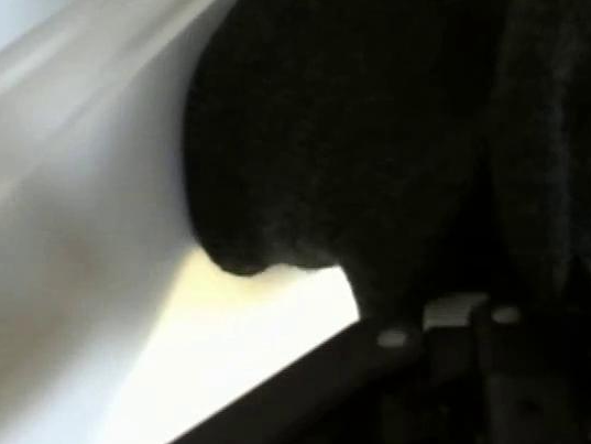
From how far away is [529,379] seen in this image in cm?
10.1

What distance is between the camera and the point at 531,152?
0.134m

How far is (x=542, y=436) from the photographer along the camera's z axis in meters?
0.090

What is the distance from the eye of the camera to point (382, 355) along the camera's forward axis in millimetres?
115

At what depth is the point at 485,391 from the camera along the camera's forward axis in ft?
0.328

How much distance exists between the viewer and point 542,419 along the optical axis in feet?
0.304

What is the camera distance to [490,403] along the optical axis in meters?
0.097
